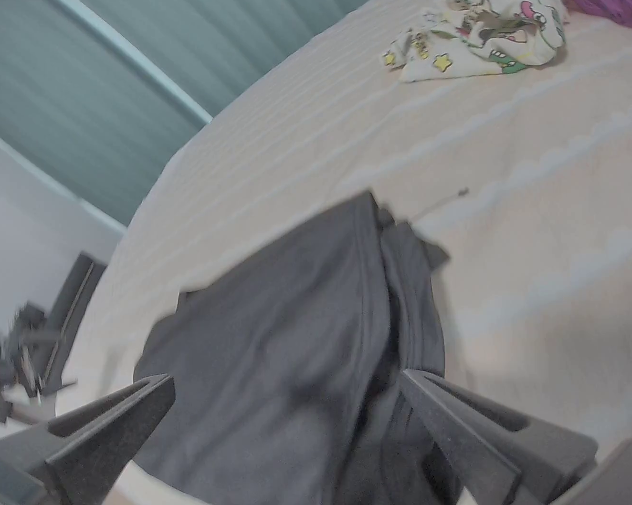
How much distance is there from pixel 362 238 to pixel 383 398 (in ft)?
0.321

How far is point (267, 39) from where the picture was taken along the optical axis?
1.106 metres

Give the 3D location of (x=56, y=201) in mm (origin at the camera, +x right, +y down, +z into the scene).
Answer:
(-2303, -475, 1469)

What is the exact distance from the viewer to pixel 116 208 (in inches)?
72.75

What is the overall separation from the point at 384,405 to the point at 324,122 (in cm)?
35.6

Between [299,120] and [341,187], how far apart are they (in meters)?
0.243

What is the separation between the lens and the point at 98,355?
16.02 inches

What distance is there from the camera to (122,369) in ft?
1.015

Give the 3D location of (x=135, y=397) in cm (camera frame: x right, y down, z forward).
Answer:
(-5.7, 4.8, 6.0)

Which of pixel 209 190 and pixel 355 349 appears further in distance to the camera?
pixel 209 190

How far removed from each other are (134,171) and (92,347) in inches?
66.92

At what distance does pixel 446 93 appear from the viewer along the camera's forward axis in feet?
0.752

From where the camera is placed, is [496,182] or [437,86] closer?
[496,182]

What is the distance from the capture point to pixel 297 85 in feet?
1.808

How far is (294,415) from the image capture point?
0.411 feet

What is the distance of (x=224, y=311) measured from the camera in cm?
19.9

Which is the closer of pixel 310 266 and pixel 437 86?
pixel 310 266

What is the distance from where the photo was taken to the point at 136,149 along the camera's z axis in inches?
57.81

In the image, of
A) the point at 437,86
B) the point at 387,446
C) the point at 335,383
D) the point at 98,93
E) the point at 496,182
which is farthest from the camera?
the point at 98,93

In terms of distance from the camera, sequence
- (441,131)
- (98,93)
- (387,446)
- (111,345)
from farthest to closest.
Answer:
(98,93) → (111,345) → (441,131) → (387,446)

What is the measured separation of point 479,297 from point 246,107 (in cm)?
89.0

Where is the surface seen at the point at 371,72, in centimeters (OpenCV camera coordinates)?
(10.0, -29.7, 35.8)

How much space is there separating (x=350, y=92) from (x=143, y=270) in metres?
0.558
